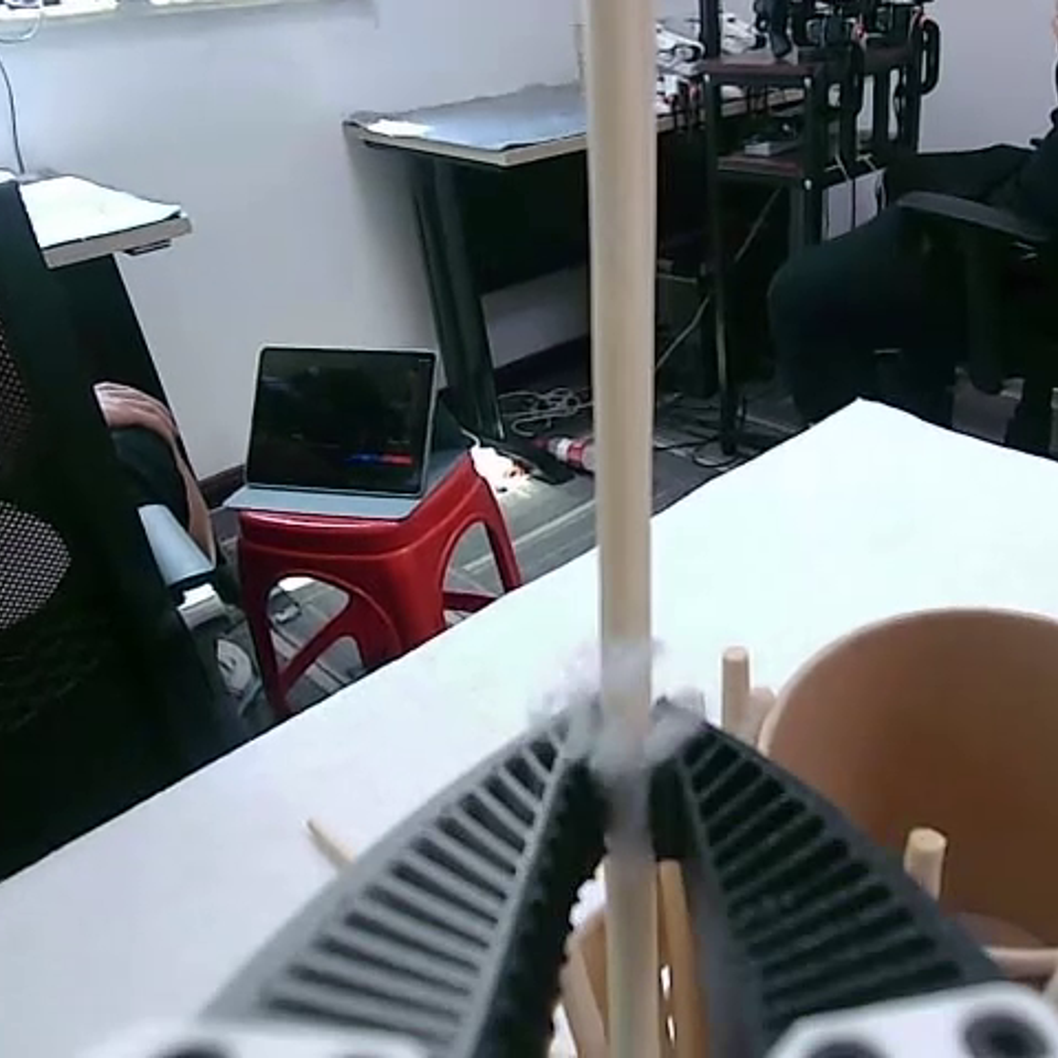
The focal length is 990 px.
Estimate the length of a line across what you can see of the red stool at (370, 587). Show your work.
Actual size ≈ 38.8 cm
Endpoints: (248, 619), (511, 551)
Size in pixels = √((511 − 248)² + (619 − 551)²) = 272 px
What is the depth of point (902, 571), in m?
0.529
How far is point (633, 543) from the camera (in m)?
0.114
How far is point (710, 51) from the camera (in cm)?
213.6
